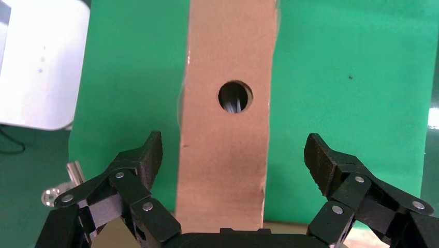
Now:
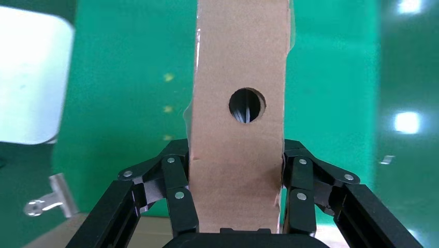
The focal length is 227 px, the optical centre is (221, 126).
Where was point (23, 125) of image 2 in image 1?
[40, 111]
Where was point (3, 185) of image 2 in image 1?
[23, 172]
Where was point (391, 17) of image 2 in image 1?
out of view
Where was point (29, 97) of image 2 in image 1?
[46, 81]
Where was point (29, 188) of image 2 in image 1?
[47, 176]
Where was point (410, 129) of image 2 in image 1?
out of view
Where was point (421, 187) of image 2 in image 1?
out of view
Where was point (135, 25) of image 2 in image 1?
[157, 1]
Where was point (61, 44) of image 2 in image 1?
[78, 23]
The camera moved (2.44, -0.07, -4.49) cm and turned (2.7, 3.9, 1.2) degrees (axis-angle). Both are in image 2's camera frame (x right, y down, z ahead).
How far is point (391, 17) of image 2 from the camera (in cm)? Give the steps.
In image 1: out of view, so can't triangulate
Depth by eye ≈ 48.8 cm
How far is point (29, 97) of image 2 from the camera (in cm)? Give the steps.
In image 1: (46, 81)
Lens distortion: small
With the camera's turn undone = (46, 81) rotated by (-2.7, -3.9, -1.2) degrees = (21, 94)
Parallax in x = 21 − 29 = -8 px, too small to triangulate
Depth by eye ≈ 43.7 cm
